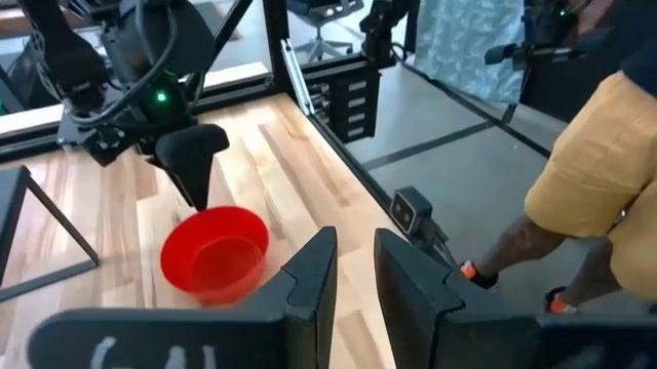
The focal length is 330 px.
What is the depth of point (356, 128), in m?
0.864
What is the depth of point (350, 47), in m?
2.988
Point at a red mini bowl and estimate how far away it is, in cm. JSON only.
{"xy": [213, 254], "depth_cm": 42.0}
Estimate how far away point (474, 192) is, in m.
1.590
